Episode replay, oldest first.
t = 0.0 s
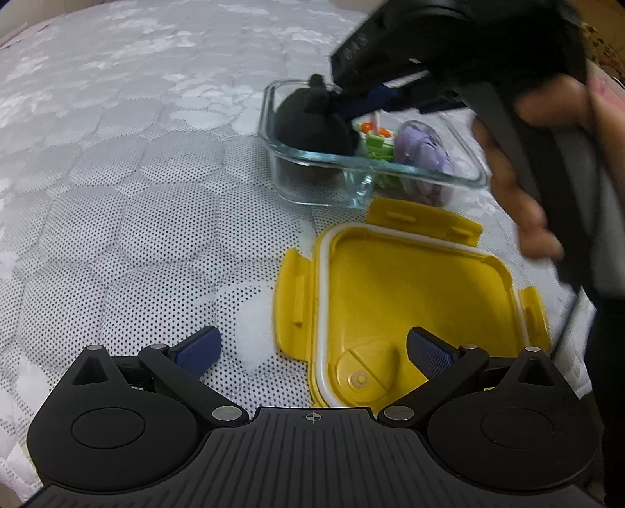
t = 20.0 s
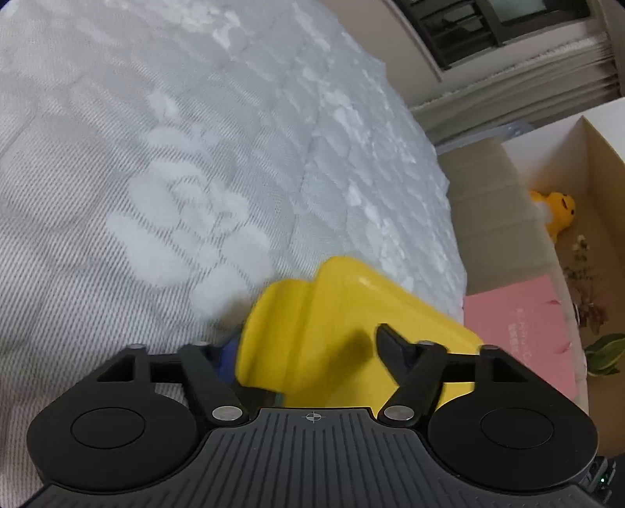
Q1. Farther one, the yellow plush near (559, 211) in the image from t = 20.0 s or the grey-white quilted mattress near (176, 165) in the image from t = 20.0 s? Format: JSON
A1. {"estimate": "yellow plush"}

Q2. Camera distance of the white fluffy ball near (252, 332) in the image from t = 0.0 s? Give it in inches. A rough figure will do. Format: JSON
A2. {"estimate_in": 6}

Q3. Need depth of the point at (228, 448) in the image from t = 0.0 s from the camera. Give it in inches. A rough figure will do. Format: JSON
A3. {"estimate_in": 2}

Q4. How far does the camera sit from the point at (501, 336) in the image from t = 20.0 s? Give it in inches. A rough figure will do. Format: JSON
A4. {"estimate_in": 22}

